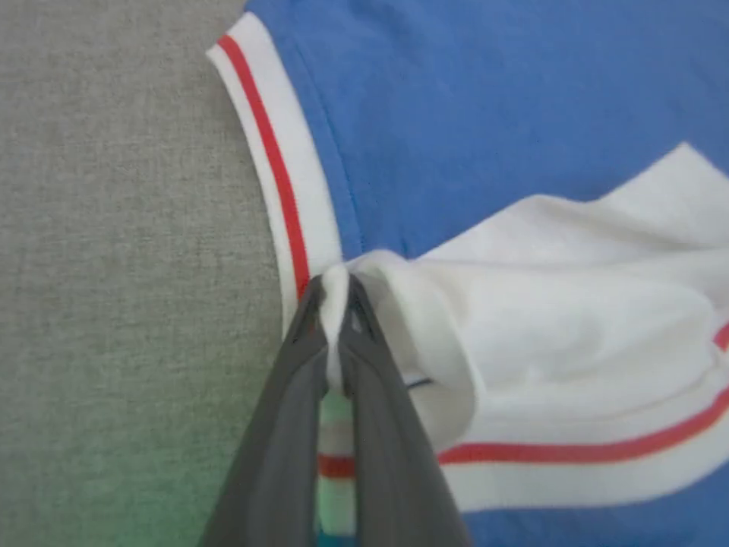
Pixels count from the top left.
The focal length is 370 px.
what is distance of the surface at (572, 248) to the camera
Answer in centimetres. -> 11.4 centimeters
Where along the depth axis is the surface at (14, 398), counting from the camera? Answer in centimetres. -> 7.7 centimeters
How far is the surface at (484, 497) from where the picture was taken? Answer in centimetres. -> 9.6 centimeters
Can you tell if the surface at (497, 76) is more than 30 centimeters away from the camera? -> no
